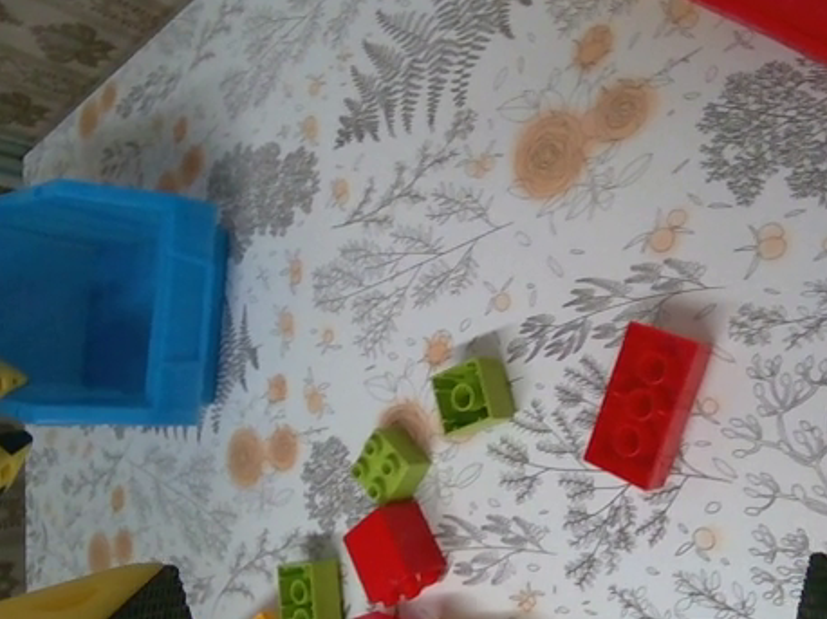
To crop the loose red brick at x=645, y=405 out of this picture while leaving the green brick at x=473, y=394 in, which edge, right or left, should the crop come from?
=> Right.
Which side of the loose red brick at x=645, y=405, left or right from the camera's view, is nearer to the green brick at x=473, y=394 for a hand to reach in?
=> Left.
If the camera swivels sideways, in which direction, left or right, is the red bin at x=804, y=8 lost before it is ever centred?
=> Left.
